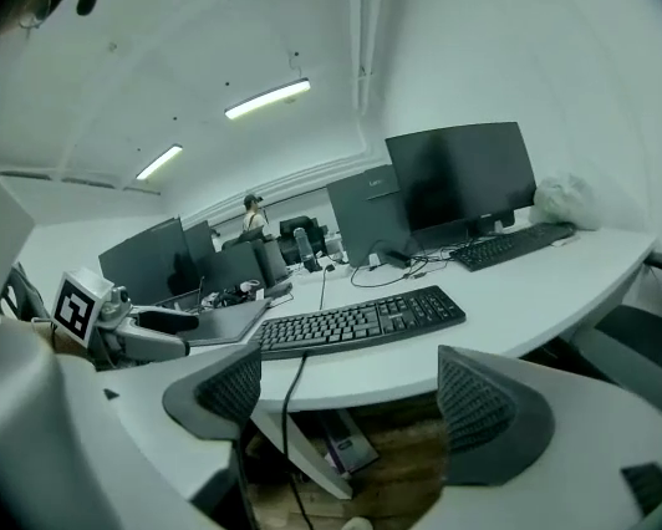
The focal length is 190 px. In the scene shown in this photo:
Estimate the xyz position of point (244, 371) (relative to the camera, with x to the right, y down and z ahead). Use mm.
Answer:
(-38, 47, 75)

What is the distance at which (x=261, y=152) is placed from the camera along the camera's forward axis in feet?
9.38

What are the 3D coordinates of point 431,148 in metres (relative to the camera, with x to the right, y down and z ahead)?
(0.355, -0.414, 0.547)

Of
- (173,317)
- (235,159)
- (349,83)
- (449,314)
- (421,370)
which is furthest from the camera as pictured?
(235,159)

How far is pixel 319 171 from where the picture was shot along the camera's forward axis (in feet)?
9.88

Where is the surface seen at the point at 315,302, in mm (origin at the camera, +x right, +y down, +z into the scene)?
(-49, 120, 589)

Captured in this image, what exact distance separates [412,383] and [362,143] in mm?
3463

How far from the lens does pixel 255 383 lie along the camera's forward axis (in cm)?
8.3

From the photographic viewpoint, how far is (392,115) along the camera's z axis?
2114mm

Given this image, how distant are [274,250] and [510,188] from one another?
1.15m

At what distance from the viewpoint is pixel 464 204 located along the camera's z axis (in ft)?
1.87

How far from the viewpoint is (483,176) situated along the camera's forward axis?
1.747 ft

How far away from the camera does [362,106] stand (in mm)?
2484

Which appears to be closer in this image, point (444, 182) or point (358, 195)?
point (444, 182)

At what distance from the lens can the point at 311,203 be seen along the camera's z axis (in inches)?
136.97

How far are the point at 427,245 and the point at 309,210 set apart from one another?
309.7cm

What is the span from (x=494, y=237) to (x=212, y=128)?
4.15 metres

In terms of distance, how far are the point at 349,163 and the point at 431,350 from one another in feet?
10.78

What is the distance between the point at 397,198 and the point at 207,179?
12.197 ft

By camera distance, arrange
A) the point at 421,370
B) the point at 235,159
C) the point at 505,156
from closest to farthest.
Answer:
the point at 421,370, the point at 505,156, the point at 235,159

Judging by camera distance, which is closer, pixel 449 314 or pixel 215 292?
pixel 449 314

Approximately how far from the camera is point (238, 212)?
327.2cm
